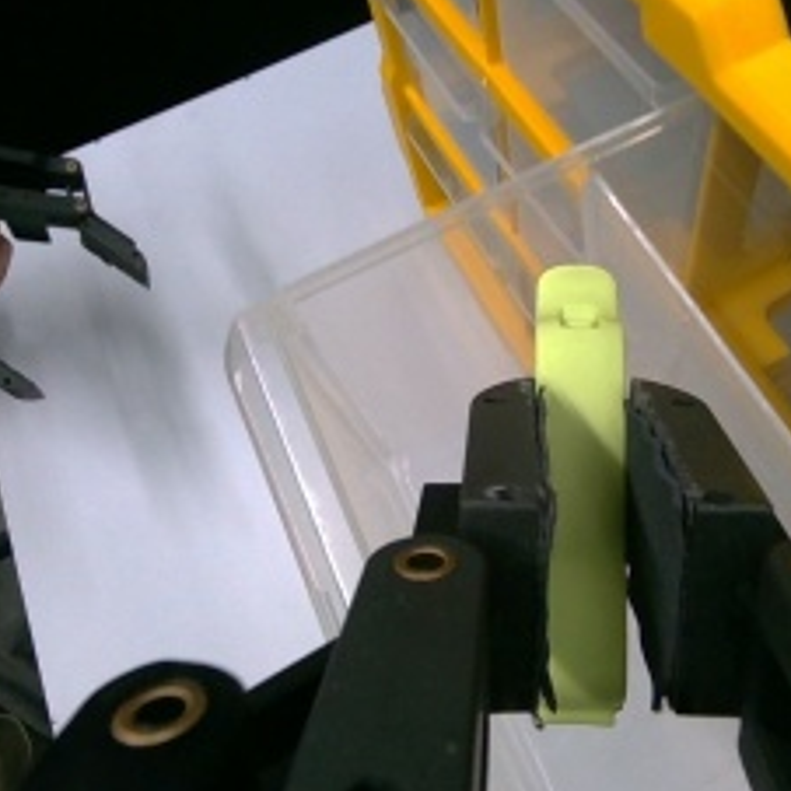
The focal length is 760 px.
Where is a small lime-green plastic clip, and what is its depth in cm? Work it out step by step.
Position in the image: (575, 334)
Edges: (581, 267), (581, 722)
Apparent size = 722 - 267 = 455 px
True size ~ 6.1 cm
Distance = focal length * true size / apparent size = 760 * 6.1 / 455 = 10.2 cm
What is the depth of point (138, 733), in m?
0.06
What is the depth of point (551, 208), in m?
0.15
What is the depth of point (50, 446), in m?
0.47
